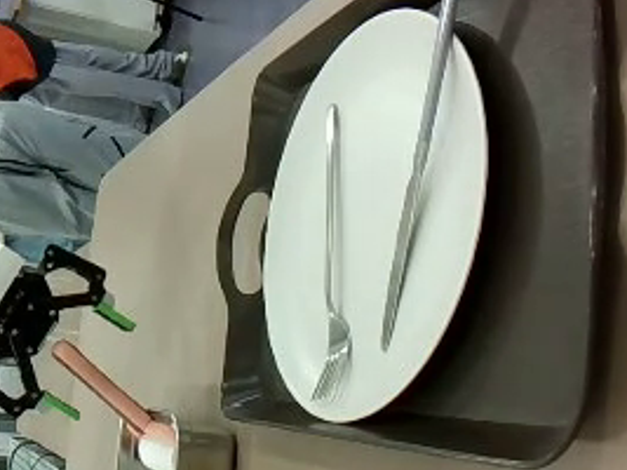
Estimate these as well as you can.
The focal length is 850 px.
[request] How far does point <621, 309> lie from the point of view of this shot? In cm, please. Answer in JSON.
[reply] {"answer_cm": 35.3}
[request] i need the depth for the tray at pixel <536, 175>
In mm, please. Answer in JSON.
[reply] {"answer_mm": 415}
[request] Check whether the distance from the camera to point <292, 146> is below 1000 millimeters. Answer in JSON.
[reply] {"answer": true}
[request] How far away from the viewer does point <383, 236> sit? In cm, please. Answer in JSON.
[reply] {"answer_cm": 51.6}
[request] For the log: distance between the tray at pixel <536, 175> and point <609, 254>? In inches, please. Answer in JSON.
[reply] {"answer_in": 2.6}
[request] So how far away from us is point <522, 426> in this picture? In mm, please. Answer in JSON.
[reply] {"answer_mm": 393}
